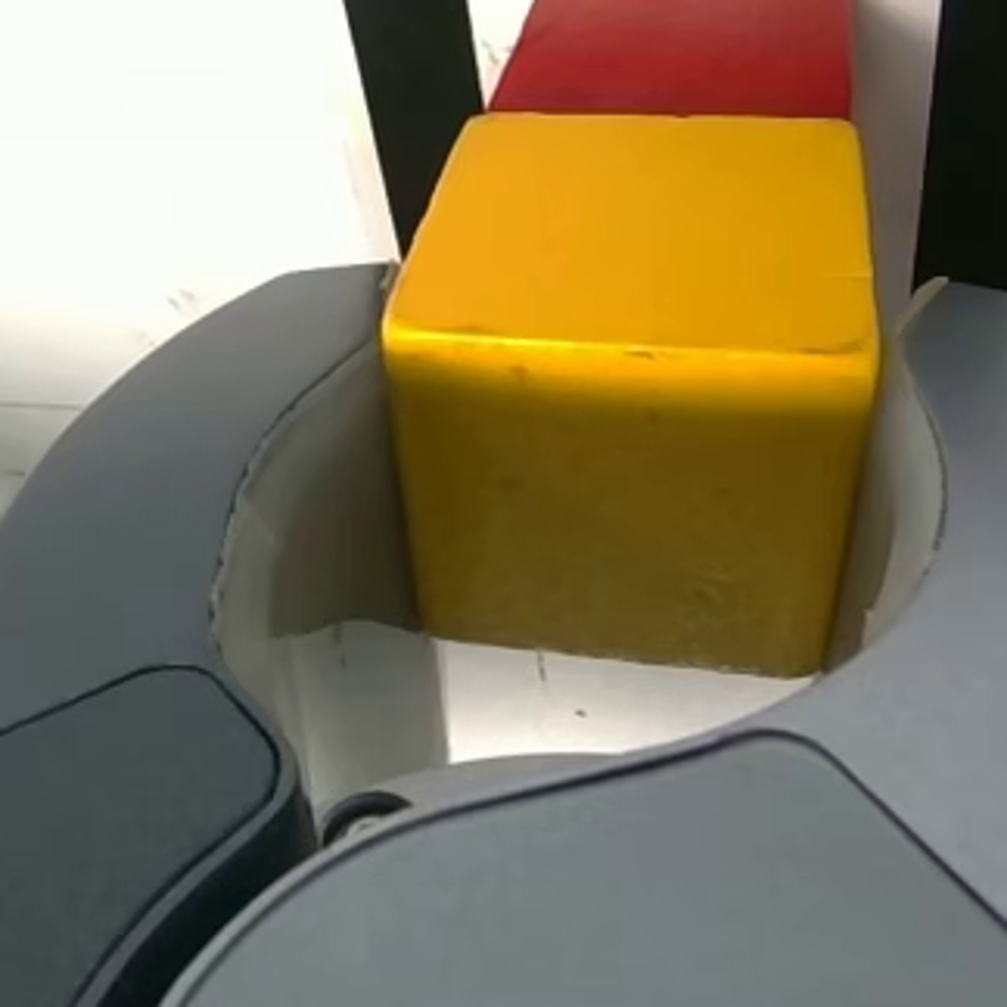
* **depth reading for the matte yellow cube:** 4 inches
